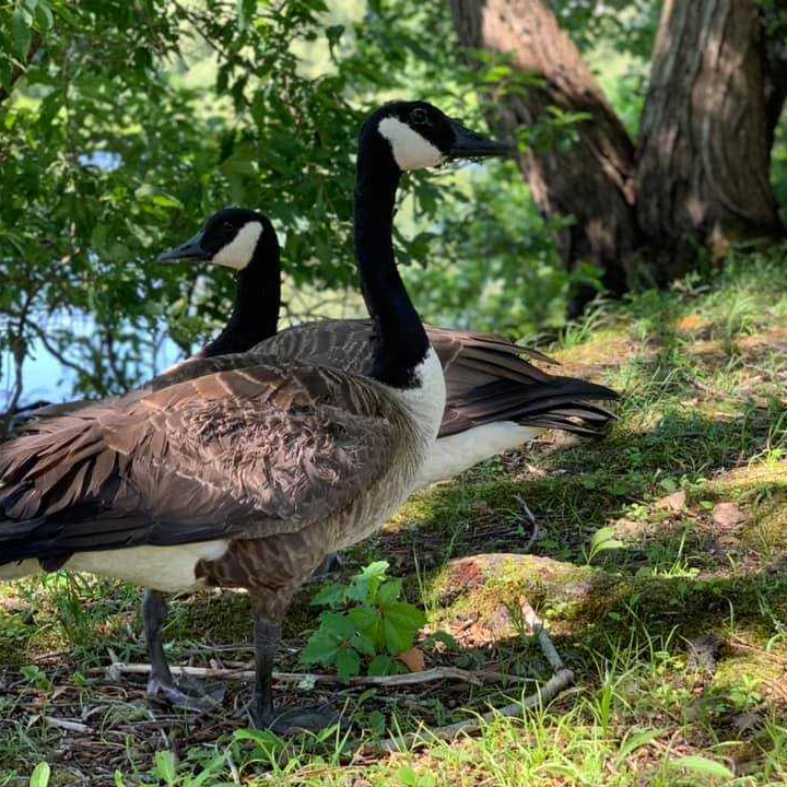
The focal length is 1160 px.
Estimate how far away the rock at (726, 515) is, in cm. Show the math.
Endpoints: (711, 515), (744, 515)
Physical size ≈ 13.3 cm
Size in pixels = 744 − 711 = 33 px
Depth = focal length × physical size ÷ size in pixels = 1160 × 13.3 ÷ 33 = 467.5 cm
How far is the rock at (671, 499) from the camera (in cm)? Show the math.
Endpoints: (656, 507), (687, 492)
Physical size ≈ 14.1 cm
Size in pixels = √((687 − 656)² + (507 − 492)²) = 34 px
Depth = focal length × physical size ÷ size in pixels = 1160 × 14.1 ÷ 34 = 481.1 cm
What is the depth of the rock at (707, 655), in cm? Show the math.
Endpoints: (707, 634), (707, 672)
Physical size ≈ 11.7 cm
Size in pixels = 672 − 634 = 38 px
Depth = focal length × physical size ÷ size in pixels = 1160 × 11.7 ÷ 38 = 357.2 cm
